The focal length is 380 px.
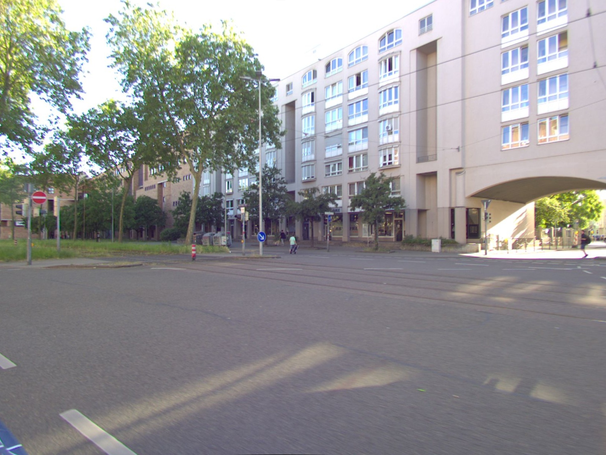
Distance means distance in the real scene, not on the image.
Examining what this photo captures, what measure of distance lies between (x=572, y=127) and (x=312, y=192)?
19699 millimetres

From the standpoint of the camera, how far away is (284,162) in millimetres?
47546

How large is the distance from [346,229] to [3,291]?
108 feet

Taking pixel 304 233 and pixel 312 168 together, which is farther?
pixel 304 233

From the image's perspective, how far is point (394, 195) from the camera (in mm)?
35320

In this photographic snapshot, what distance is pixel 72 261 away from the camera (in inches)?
731

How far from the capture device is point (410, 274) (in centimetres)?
1307

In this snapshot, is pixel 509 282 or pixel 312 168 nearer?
pixel 509 282

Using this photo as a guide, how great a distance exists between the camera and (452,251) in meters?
30.1

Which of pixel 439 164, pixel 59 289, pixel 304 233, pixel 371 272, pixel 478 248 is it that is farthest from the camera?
pixel 304 233

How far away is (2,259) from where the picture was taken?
18460 millimetres

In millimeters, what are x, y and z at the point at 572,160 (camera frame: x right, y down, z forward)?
(17510, -4262, 25545)

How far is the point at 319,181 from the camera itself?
42.4 m

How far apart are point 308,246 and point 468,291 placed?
32.5 m

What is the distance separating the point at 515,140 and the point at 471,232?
775cm

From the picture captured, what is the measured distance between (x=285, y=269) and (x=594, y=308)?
940 centimetres

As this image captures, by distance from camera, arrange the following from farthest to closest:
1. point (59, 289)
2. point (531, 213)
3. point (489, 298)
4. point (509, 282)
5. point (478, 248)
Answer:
1. point (531, 213)
2. point (478, 248)
3. point (509, 282)
4. point (59, 289)
5. point (489, 298)

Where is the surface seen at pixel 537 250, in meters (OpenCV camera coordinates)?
(21.68, 2.03, 36.32)

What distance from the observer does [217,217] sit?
50038 millimetres

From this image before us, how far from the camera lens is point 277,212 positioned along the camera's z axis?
134 feet

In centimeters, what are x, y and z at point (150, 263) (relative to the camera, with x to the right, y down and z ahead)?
(-709, 163, 1725)

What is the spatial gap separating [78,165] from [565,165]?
48.3 meters

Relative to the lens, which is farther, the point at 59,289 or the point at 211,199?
the point at 211,199
